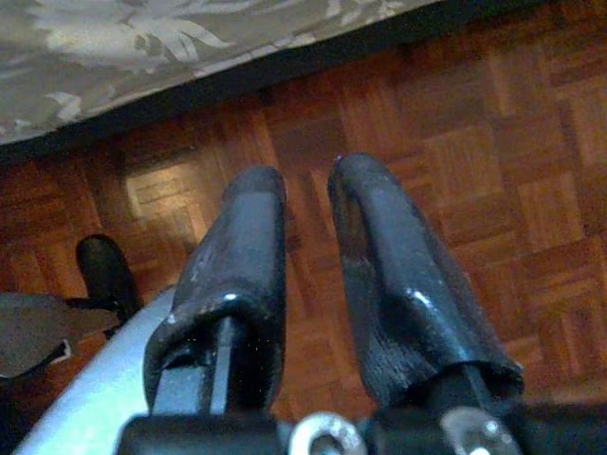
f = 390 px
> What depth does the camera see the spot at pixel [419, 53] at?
Roughly 66.6 centimeters.
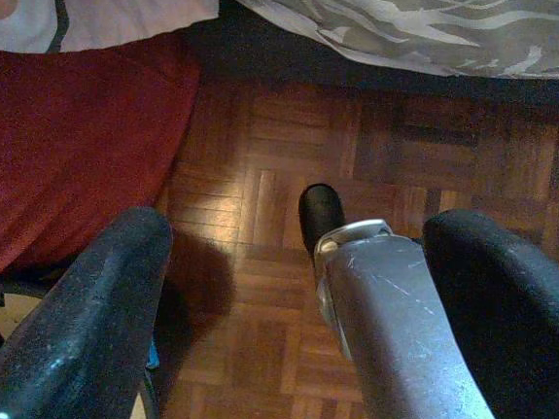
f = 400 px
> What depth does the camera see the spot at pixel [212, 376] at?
Roughly 66.4 centimeters.
